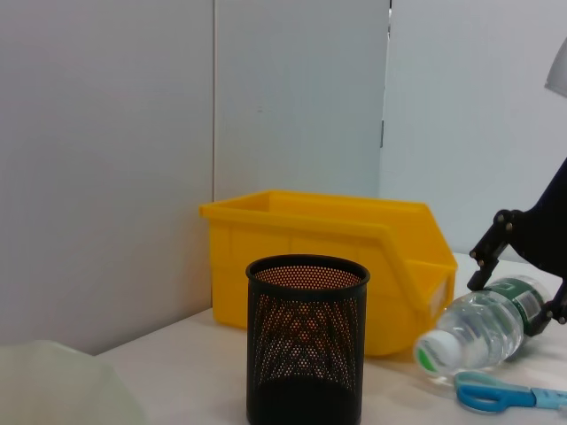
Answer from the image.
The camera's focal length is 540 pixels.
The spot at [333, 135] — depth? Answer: 761 millimeters
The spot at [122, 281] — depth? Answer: 484 millimeters
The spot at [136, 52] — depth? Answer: 466 millimeters
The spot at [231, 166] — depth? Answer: 589 millimeters
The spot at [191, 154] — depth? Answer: 536 millimeters
